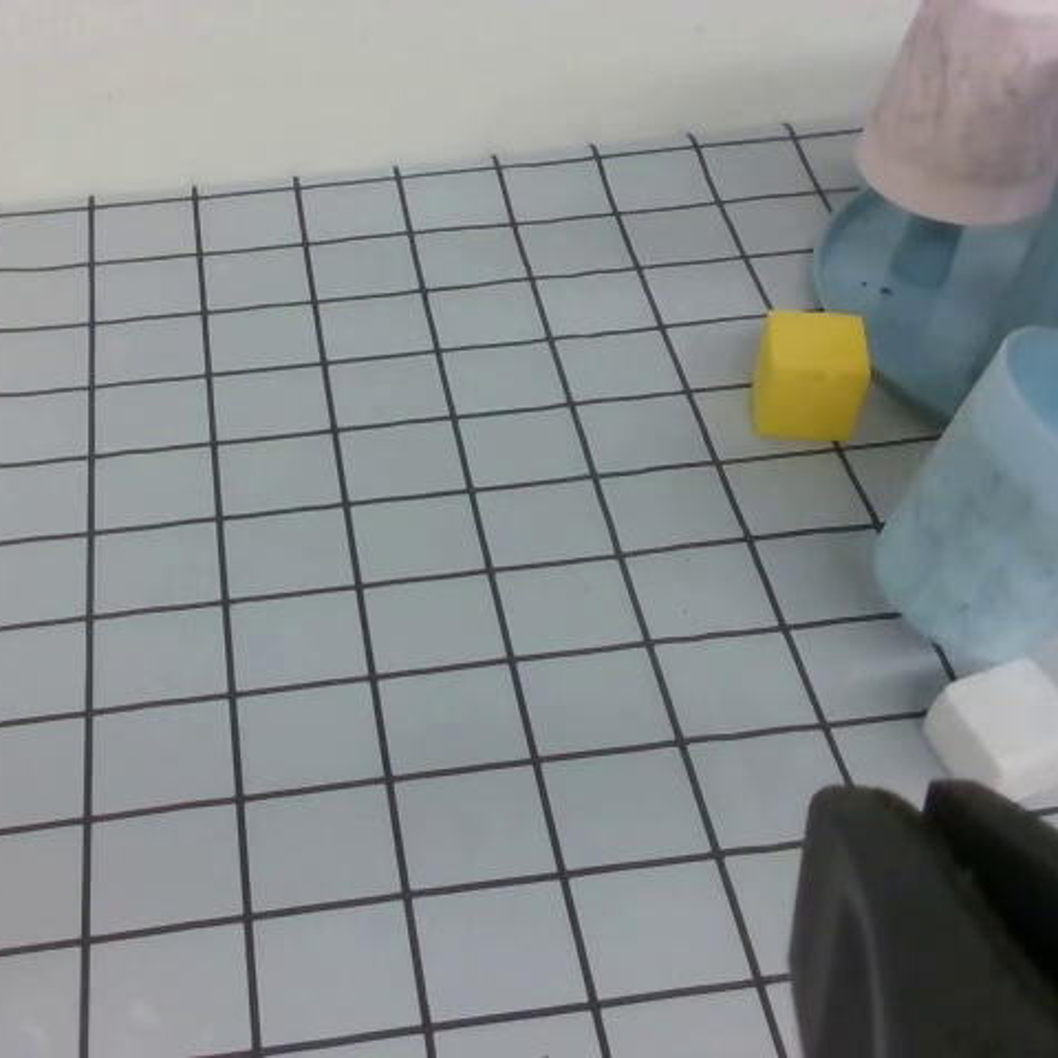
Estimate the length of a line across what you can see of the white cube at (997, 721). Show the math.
True size ≈ 4.6 cm
Opposite edges: (962, 679), (1052, 787)
Apparent size = sqrt((1052 - 962)^2 + (787 - 679)^2) = 141 px
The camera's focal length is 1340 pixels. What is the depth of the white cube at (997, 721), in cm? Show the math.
Distance from the camera = focal length * true size / apparent size = 1340 * 4.6 / 141 = 43.7 cm
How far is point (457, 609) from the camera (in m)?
0.51
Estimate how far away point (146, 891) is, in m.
0.43
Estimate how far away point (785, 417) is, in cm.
56.1
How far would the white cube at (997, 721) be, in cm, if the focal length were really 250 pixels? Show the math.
Distance from the camera = focal length * true size / apparent size = 250 * 4.6 / 141 = 8.2 cm
